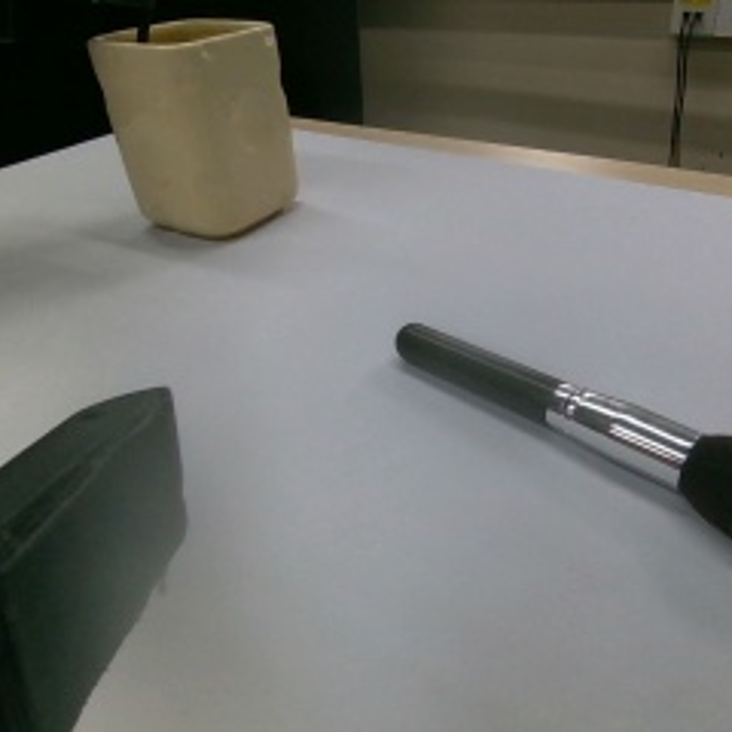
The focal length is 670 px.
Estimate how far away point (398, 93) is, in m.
1.723
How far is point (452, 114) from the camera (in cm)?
167.1
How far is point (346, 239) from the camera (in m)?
0.389
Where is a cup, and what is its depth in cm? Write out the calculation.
Pixel: (196, 111)
Edges: (120, 142), (288, 114)
Size in pixels = sqrt((288 - 120)**2 + (142 - 114)**2) = 170 px
Actual size ~ 9.6 cm
Depth = focal length * actual size / size in pixels = 670 * 9.6 / 170 = 37.8 cm
